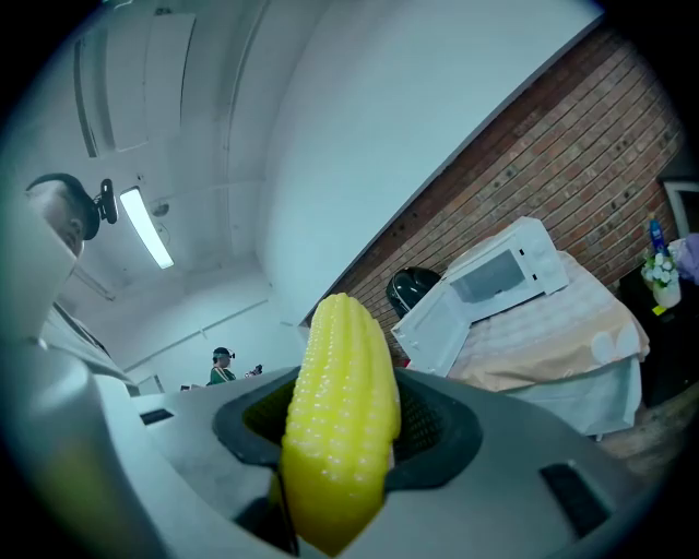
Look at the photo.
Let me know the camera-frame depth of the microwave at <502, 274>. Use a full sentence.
The camera sees the microwave at <502, 274> at a depth of 22.6 inches.
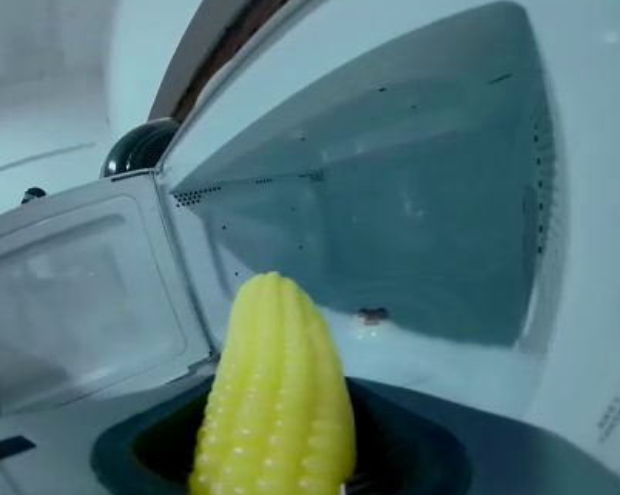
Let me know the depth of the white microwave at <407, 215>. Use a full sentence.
The camera sees the white microwave at <407, 215> at a depth of 12.1 inches.
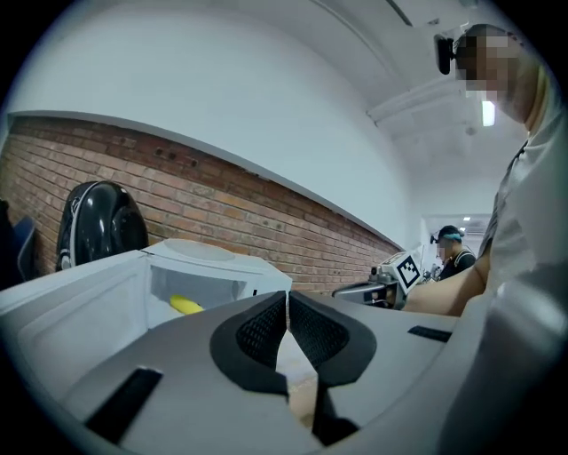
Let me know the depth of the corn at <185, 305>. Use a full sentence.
The camera sees the corn at <185, 305> at a depth of 13.9 inches.
